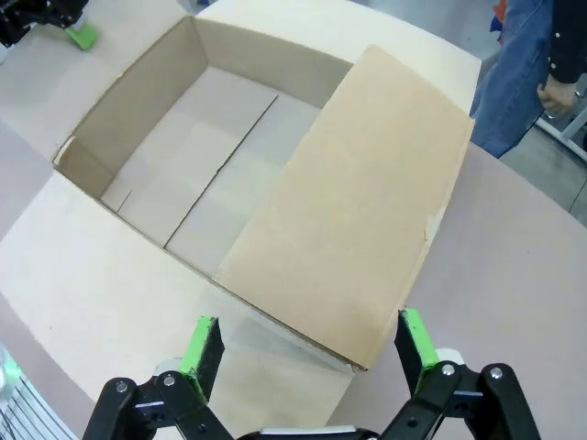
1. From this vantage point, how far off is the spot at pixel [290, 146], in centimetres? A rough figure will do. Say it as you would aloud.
forty-two centimetres
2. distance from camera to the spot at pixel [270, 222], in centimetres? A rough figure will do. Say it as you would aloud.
twenty-two centimetres
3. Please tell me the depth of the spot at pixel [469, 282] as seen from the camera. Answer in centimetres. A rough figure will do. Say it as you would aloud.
thirty-three centimetres
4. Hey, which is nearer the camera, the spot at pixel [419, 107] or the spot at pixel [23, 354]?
the spot at pixel [419, 107]
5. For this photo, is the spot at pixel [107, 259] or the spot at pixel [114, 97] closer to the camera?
the spot at pixel [107, 259]
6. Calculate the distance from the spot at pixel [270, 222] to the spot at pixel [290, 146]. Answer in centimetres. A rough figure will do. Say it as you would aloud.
twenty-two centimetres
